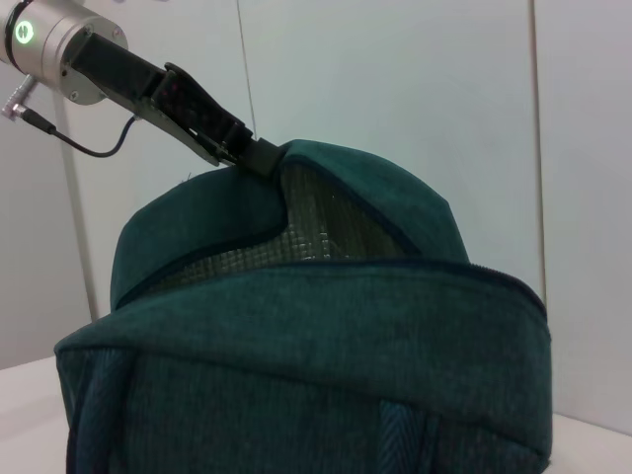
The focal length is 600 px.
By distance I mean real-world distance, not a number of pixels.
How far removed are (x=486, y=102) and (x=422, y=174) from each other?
3.34 inches

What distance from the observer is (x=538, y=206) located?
432mm

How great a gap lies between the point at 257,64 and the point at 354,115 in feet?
0.52

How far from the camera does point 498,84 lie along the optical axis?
17.16 inches

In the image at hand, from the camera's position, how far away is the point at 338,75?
0.56 m

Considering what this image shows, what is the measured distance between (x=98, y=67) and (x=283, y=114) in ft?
0.93

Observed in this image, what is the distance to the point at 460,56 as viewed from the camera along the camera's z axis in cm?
45.4

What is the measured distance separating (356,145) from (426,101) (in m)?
0.09

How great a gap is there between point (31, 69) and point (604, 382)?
443 mm

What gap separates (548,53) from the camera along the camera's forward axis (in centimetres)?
40.3

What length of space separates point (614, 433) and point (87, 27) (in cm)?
45.0

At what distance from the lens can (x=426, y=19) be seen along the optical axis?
0.47 m

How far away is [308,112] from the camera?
603 mm

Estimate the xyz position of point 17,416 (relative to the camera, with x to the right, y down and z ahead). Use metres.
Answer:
(-0.285, 0.165, 0.562)

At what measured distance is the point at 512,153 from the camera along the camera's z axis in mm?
439

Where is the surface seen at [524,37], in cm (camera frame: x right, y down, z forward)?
(13.8, -13.9, 41.3)

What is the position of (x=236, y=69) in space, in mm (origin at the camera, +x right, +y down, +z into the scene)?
(-99, -194, 685)

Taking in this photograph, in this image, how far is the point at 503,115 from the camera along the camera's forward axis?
43.8 cm
